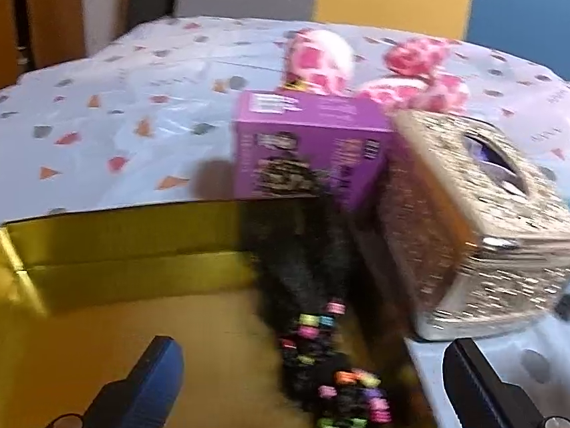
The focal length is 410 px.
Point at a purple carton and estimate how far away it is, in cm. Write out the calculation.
Position in the image: (308, 148)
Endpoints: (234, 140), (386, 157)
Size in the image = sqrt((386 - 234)**2 + (157 - 140)**2) = 153 px
Physical size ~ 11.5 cm
Distance from the camera = focal length * physical size / size in the image = 410 * 11.5 / 153 = 30.8 cm
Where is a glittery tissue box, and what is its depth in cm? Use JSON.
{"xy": [476, 224], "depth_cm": 22.3}
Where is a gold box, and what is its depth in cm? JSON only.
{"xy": [101, 258], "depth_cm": 29.4}
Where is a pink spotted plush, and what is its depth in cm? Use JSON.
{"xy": [419, 57], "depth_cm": 38.4}
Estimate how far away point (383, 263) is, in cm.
32.8
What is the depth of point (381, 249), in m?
0.341
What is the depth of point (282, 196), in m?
0.295
